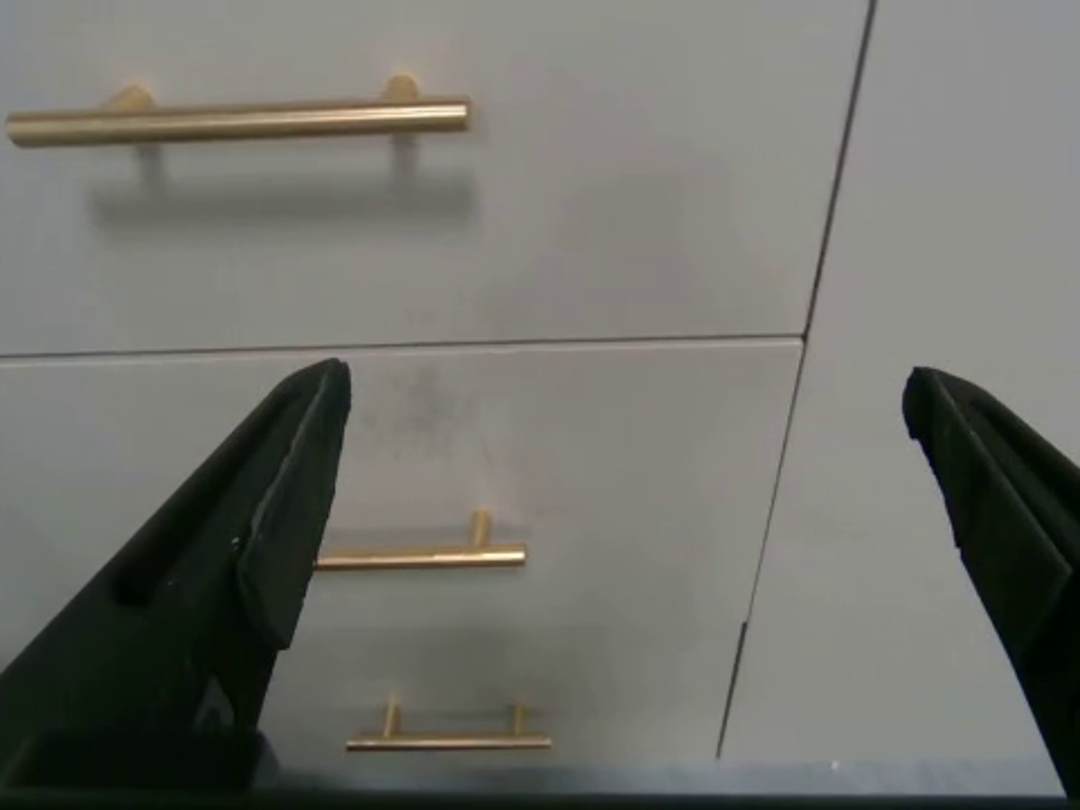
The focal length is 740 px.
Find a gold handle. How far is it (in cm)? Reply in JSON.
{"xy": [124, 122], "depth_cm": 24.6}
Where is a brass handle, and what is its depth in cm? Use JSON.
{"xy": [390, 741], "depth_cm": 59.1}
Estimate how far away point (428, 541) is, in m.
0.45
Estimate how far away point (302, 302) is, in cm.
32.9
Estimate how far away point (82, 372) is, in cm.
34.9
